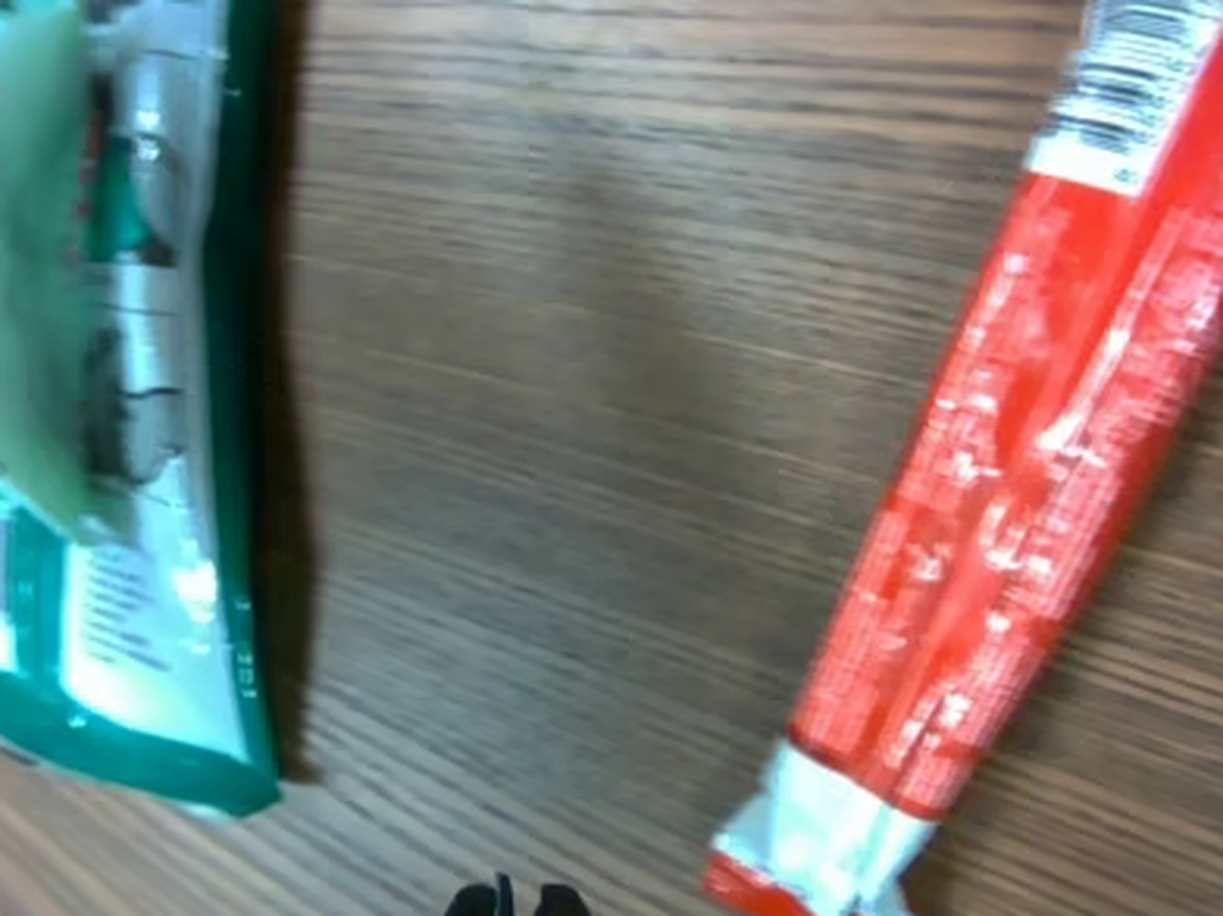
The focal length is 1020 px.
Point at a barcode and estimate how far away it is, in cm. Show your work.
Position in the image: (1158, 48)
Edges: (1071, 60), (1181, 107)
Apparent size = sqrt((1181 - 1071)^2 + (107 - 60)^2) = 120 px
True size ≈ 1.3 cm
Depth = focal length * true size / apparent size = 1020 * 1.3 / 120 = 11.1 cm
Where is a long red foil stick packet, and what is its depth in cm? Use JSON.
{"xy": [1221, 92], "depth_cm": 10.8}
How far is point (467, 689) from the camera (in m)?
0.198
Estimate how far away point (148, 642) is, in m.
0.228
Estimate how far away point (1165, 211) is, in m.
0.112
